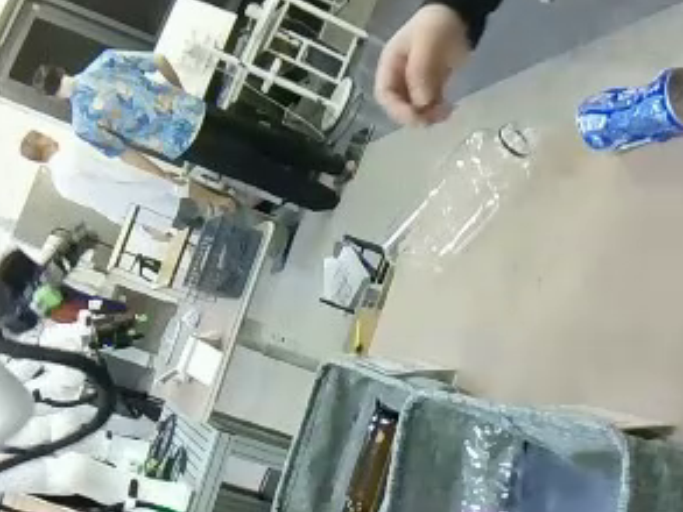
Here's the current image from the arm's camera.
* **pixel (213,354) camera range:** 228 cm
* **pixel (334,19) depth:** 536 cm
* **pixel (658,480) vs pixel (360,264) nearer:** Pixel (658,480)
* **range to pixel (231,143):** 450 cm
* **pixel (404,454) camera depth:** 68 cm
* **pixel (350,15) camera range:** 586 cm
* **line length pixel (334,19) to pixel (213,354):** 359 cm
